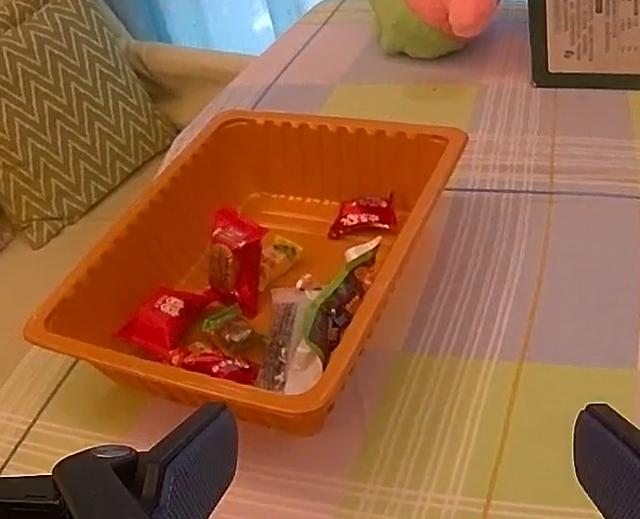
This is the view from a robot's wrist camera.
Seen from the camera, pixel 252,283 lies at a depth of 51 centimeters.
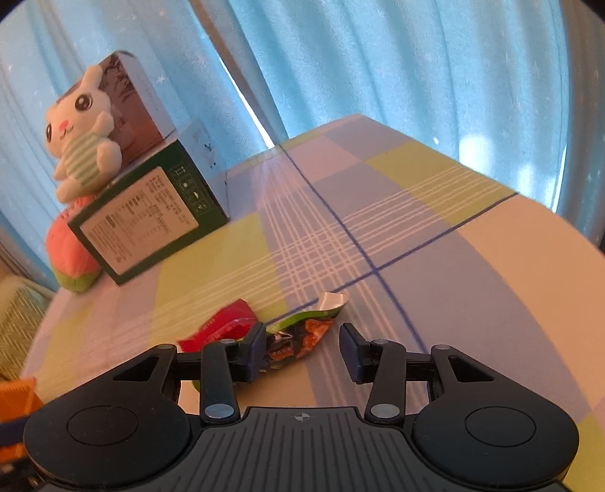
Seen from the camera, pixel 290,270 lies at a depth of 25 centimeters.
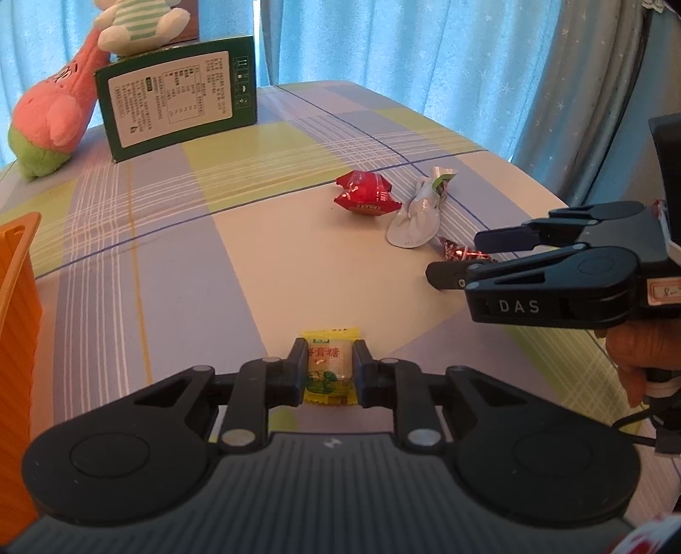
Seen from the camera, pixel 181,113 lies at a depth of 33 centimeters.
